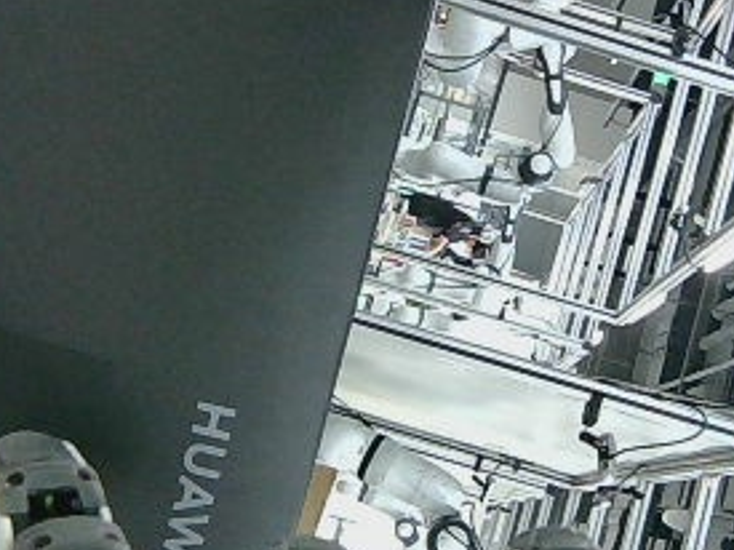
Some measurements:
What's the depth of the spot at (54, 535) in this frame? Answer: The depth is 20 cm.
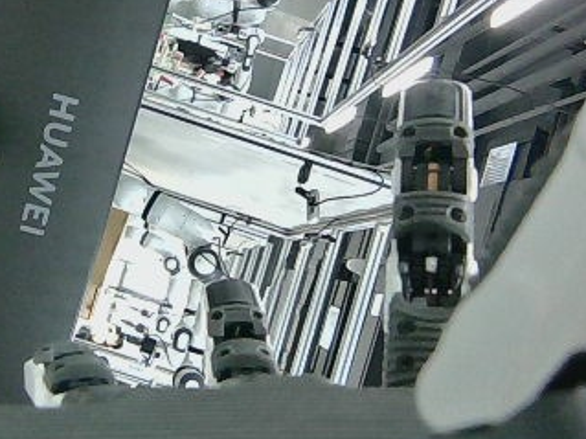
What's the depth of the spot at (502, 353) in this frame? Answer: The depth is 9 cm.
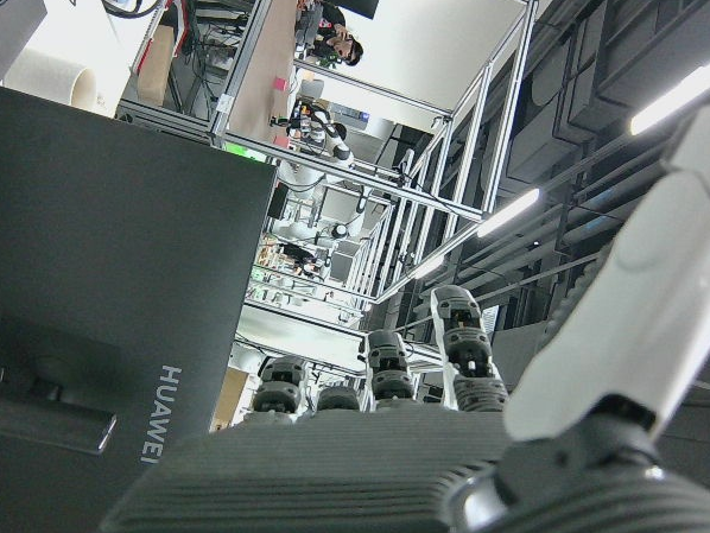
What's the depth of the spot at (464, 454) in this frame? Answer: The depth is 9 cm.
